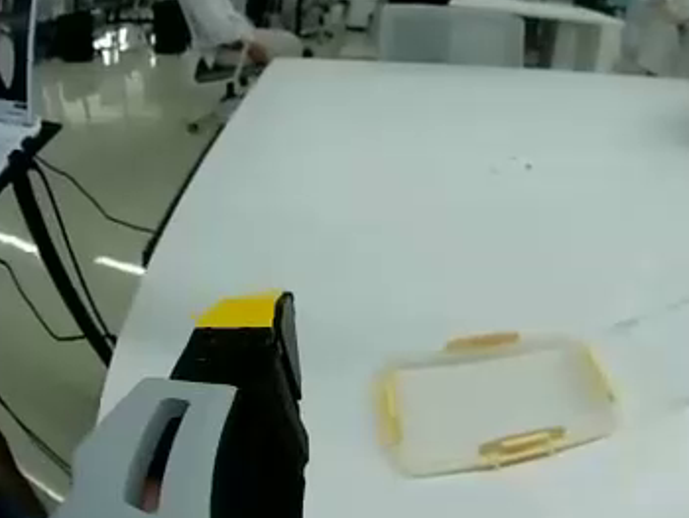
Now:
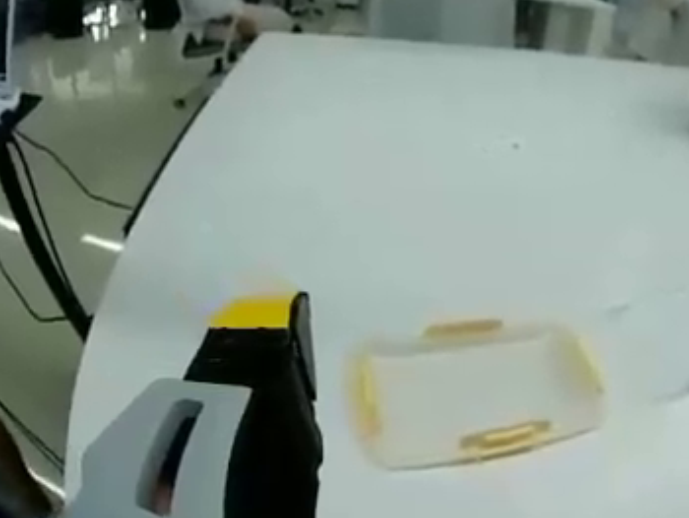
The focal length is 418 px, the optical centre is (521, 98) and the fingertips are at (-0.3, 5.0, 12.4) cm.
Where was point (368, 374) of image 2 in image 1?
[391, 387]
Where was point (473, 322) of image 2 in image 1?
[490, 335]
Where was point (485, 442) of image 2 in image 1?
[502, 448]
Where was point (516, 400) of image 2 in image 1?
[532, 409]
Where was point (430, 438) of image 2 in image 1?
[450, 446]
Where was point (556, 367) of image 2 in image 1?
[569, 376]
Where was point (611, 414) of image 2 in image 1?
[623, 421]
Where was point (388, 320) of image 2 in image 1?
[409, 335]
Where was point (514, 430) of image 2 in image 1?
[530, 436]
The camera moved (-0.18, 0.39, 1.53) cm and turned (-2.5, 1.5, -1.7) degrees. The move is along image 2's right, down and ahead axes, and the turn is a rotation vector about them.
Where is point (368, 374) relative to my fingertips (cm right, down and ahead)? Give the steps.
Match in image 1: (391, 387)
Lens distortion: too large to triangulate
Depth by eye ≈ 24.3 cm
Right of the camera ≈ -11.2 cm
Down from the camera ≈ 20.2 cm
Offset = (right, down, depth) − fingertips = (-11.2, 20.2, 24.3) − (-0.3, 5.0, 12.4) = (-10.9, 15.2, 11.9) cm
Between the fingers? no
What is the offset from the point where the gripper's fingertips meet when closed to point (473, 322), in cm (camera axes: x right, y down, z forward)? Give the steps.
Match in image 1: (490, 335)
Lens distortion: too large to triangulate
Depth by eye ≈ 30.9 cm
Right of the camera ≈ -4.0 cm
Down from the camera ≈ 18.5 cm
Offset = (right, down, depth) − fingertips = (-4.0, 18.5, 30.9) − (-0.3, 5.0, 12.4) = (-3.7, 13.5, 18.5) cm
Between the fingers? no
